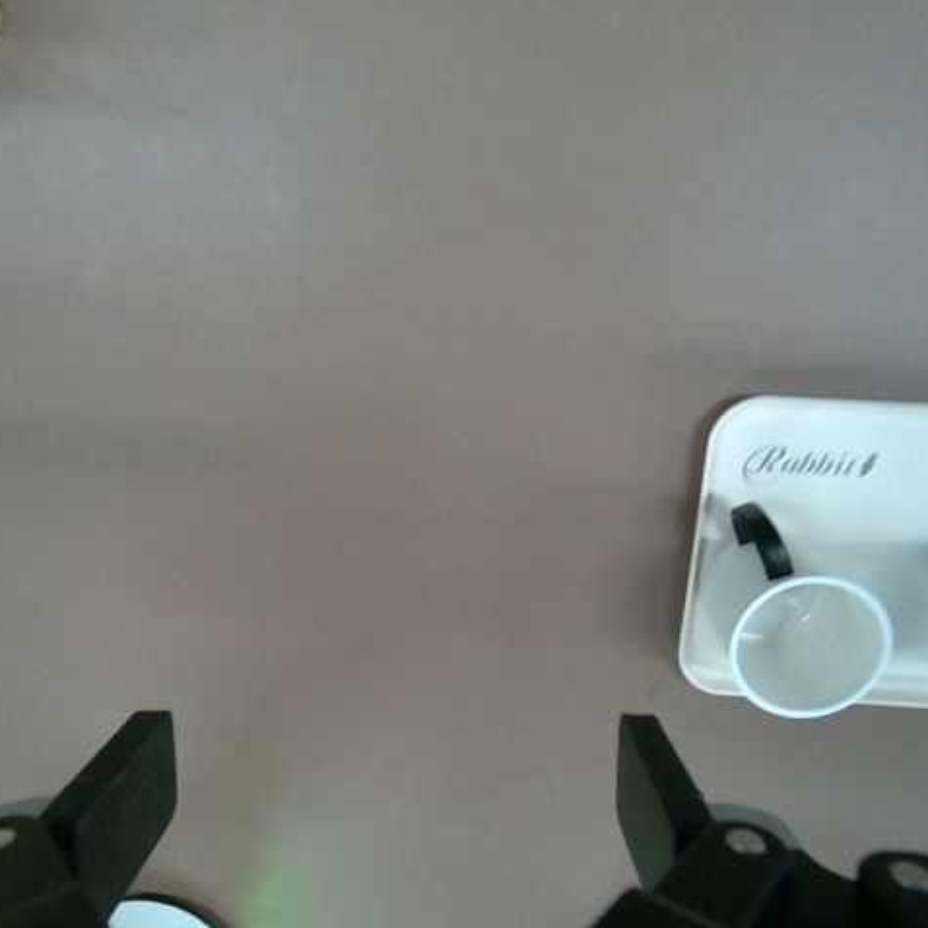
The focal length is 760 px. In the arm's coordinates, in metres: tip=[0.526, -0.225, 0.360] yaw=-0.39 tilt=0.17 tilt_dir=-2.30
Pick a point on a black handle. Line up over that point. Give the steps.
Black handle: at (754, 529)
Where the gripper would land: (458, 428)
Error right in the image ≈ 0.182 m
Error up in the image ≈ -0.050 m
Image right, in the arm's axes = (cos(yaw), sin(yaw)) = (cos(-0.39), sin(-0.39)) = (0.925, -0.380)
Image up, in the arm's axes = (-sin(yaw), cos(yaw)) = (0.380, 0.925)
Move = error right × image right + error up × image up = 0.182 × (0.925, -0.380) + (-0.050) × (0.380, 0.925) = (0.149, -0.115) m
New position = tip + move = (0.526, -0.225) + (0.149, -0.115) = (0.675, -0.340) m
Distance to move = √(0.149² + (-0.115)²) = 0.188 m
Lined up to begin with (within 0.02 m)? 0.188 ≥ 0.02, so no
